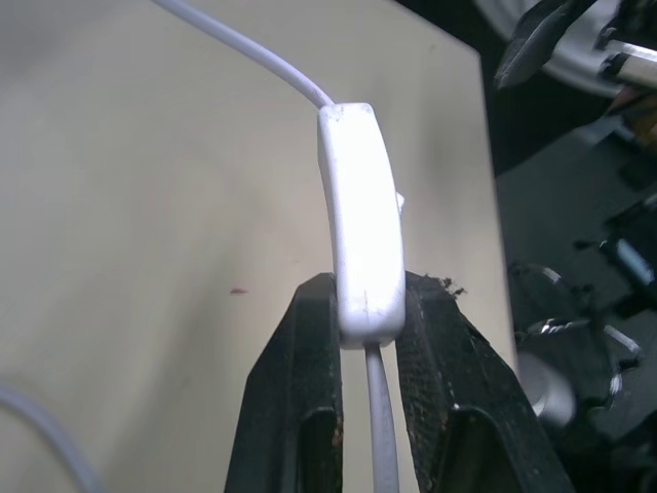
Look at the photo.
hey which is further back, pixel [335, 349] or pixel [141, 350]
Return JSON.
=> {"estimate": "pixel [141, 350]"}
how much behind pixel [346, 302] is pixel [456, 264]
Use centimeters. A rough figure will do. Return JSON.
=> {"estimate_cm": 19}
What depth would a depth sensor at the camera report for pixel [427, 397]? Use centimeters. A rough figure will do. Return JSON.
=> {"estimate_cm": 7}
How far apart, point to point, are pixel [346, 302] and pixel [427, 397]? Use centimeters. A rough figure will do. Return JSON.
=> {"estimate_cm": 2}
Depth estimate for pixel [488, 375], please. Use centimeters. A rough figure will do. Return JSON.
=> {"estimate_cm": 6}
